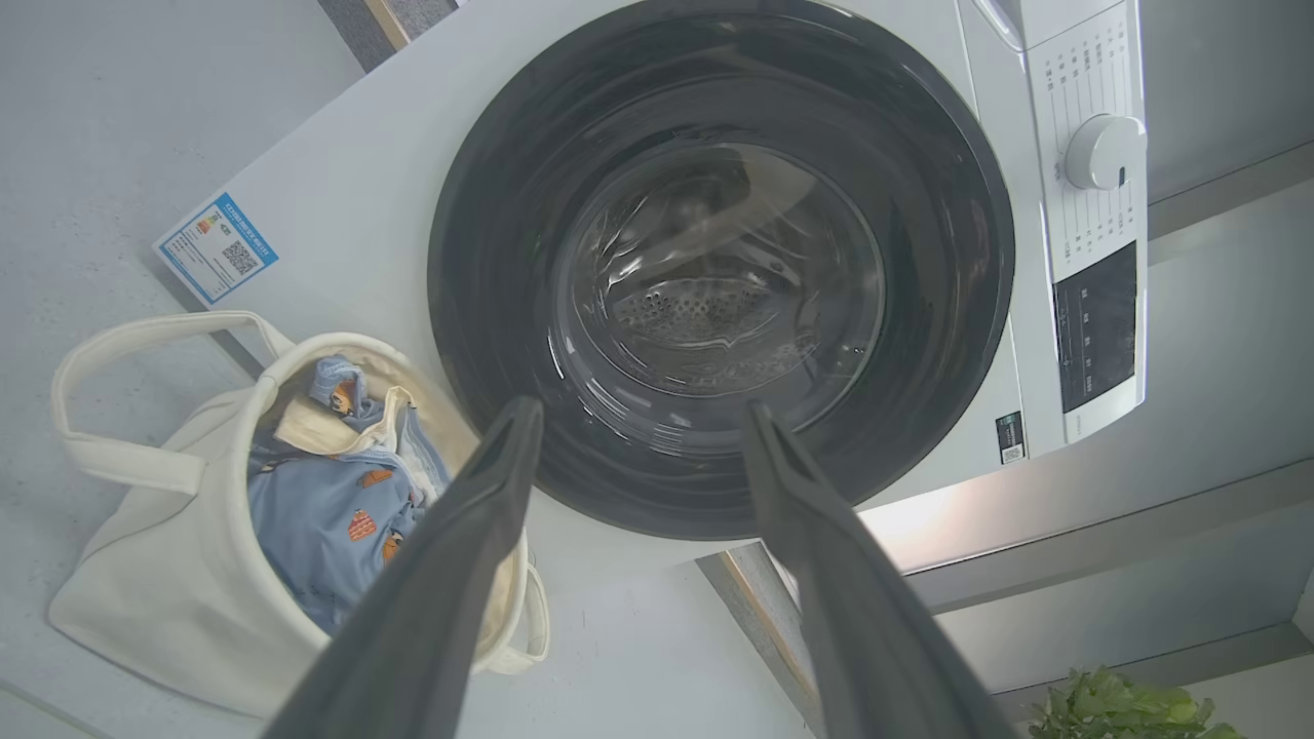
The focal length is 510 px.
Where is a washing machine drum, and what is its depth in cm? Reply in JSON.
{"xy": [723, 224], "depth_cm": 46.0}
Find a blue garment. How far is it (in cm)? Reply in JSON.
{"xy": [340, 504], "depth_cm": 38.6}
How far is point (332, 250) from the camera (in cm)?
45.3
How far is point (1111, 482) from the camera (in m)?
1.714
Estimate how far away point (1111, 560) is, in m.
1.815
